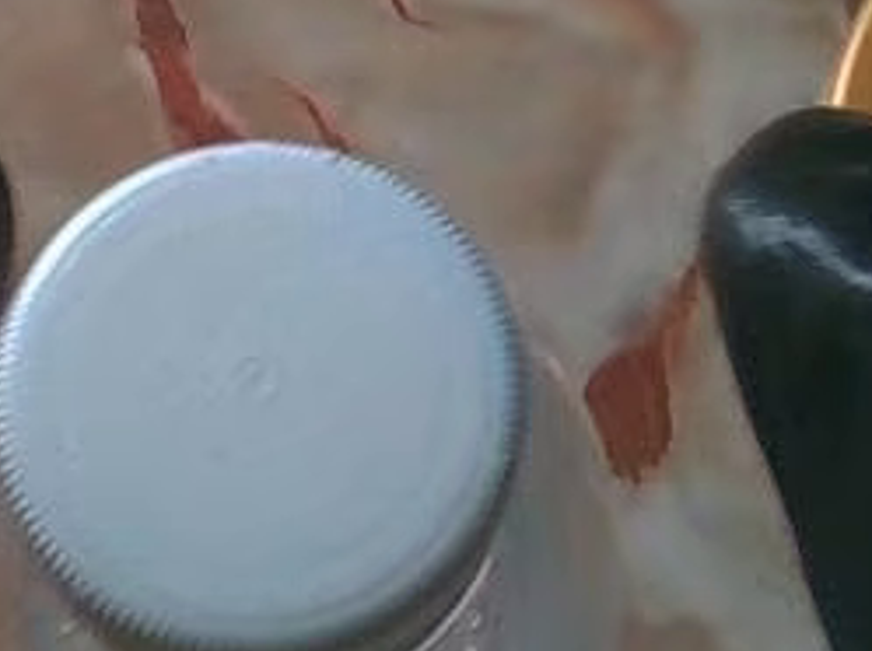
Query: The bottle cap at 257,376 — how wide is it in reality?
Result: 1.2 inches.
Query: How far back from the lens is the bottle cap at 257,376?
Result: 3.4 inches.
